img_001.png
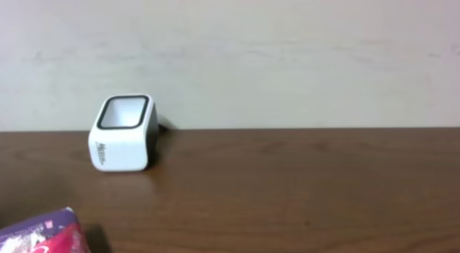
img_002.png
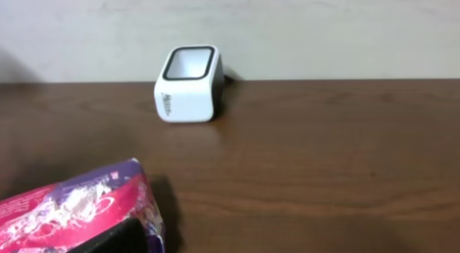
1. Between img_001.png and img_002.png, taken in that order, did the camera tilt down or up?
down
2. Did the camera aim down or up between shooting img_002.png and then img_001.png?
up
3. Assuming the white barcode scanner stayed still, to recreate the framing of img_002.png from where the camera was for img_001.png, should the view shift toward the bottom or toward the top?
toward the bottom
